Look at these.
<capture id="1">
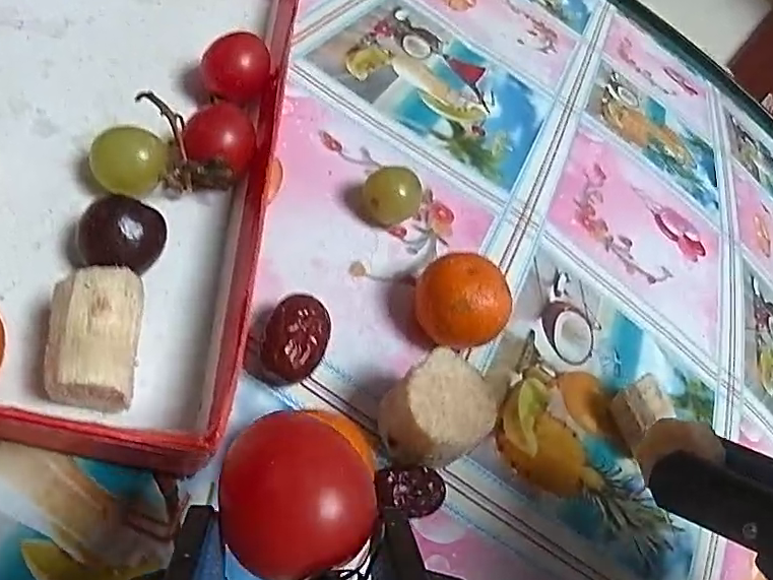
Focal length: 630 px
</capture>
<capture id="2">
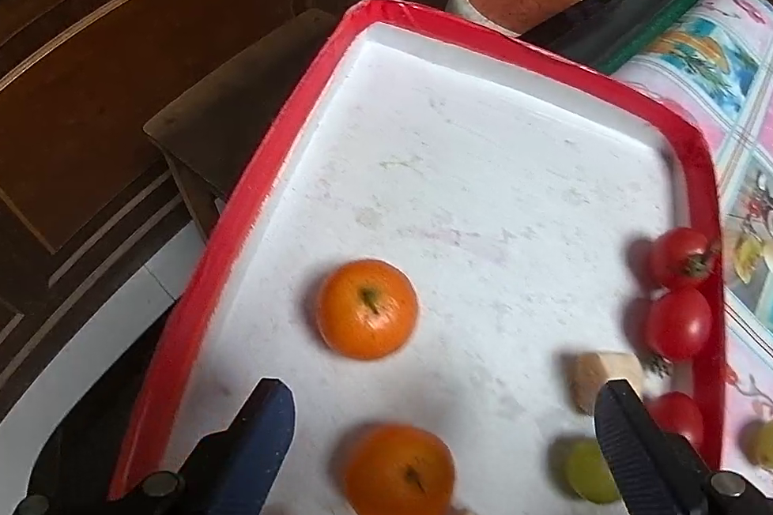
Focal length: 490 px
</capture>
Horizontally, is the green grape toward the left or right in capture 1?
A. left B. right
A. left
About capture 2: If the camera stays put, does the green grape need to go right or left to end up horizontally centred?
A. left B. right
A. left
